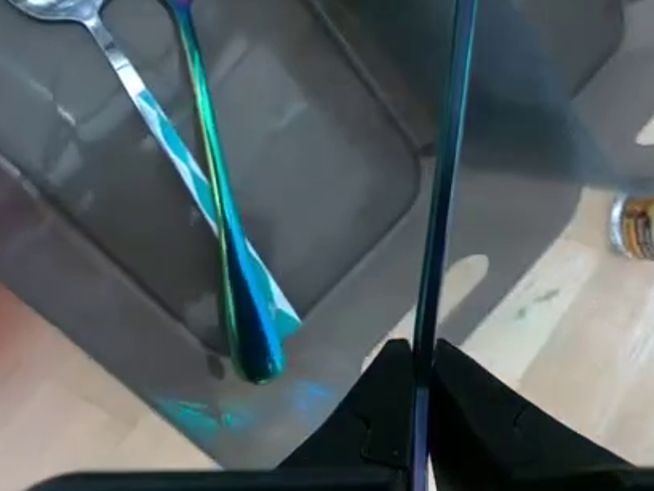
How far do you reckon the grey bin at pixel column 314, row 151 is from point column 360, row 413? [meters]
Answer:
0.152
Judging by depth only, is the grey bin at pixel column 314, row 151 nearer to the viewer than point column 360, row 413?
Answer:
No
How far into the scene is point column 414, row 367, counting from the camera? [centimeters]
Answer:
8.8
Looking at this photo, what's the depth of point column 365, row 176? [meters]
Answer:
0.218
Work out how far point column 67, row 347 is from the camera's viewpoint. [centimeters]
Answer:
18.6
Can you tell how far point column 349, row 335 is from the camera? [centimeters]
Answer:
22.2
